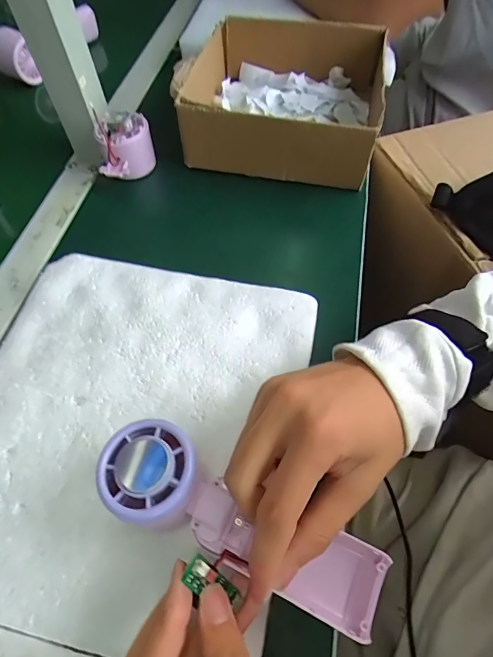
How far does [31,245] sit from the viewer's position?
0.396 metres

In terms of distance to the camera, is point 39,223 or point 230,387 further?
point 39,223

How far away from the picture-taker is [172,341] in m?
0.328

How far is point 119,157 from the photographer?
0.418 meters

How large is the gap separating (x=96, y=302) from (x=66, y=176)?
0.187 meters

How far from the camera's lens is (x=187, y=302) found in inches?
13.73

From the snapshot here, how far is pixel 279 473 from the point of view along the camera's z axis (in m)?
0.193

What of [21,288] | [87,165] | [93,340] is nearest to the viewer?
[93,340]

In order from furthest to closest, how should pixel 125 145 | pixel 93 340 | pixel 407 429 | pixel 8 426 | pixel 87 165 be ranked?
pixel 87 165 > pixel 125 145 > pixel 93 340 > pixel 8 426 > pixel 407 429

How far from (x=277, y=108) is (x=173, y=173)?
0.144m

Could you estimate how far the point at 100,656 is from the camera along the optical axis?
0.227 meters

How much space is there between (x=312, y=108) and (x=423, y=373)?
36.7 cm

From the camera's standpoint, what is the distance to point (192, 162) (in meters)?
0.437

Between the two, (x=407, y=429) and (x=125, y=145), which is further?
(x=125, y=145)

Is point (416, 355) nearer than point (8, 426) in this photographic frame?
Yes

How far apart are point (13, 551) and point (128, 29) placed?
737 millimetres

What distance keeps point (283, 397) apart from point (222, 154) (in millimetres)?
308

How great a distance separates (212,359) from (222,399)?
34 mm

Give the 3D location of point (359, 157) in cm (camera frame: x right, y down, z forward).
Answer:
(10.9, -16.6, 38.8)

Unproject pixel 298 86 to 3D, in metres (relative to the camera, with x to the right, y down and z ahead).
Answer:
(0.062, -0.290, 0.481)

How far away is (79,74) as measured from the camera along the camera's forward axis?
1.279 ft

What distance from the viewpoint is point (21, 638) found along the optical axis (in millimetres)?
230

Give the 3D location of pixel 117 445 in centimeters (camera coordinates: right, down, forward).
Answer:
(-7.5, 6.7, 23.2)
